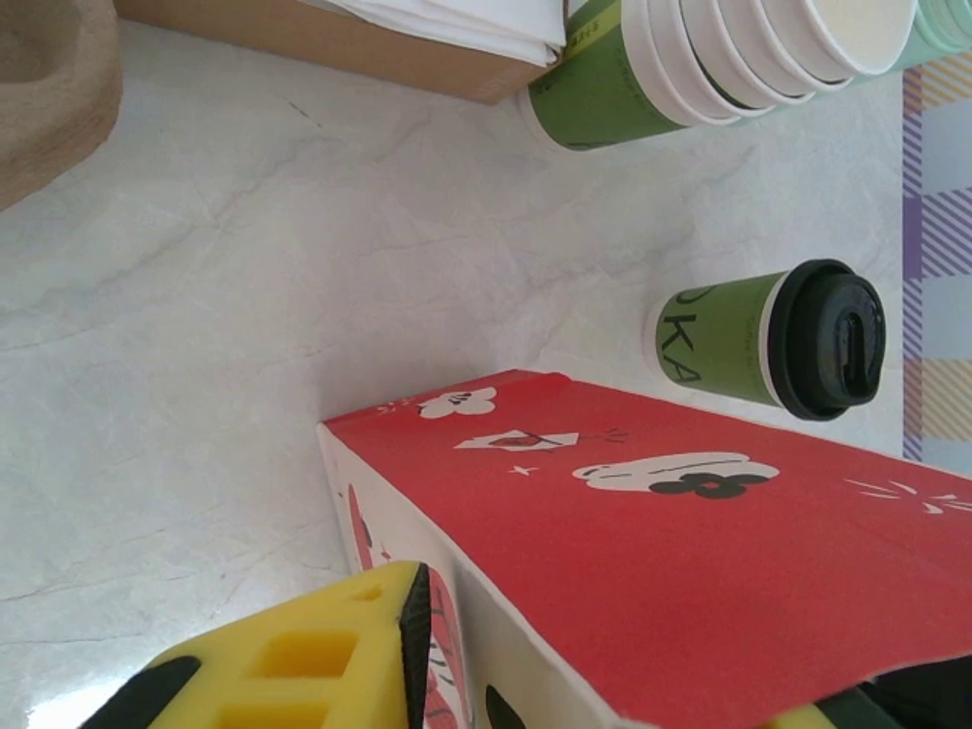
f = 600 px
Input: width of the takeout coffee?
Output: I'd estimate 75 millimetres.
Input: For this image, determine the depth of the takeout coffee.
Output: About 336 millimetres.
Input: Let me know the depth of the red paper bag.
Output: The camera is 80 millimetres from the red paper bag.
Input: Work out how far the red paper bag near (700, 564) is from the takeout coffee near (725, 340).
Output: ~281 millimetres
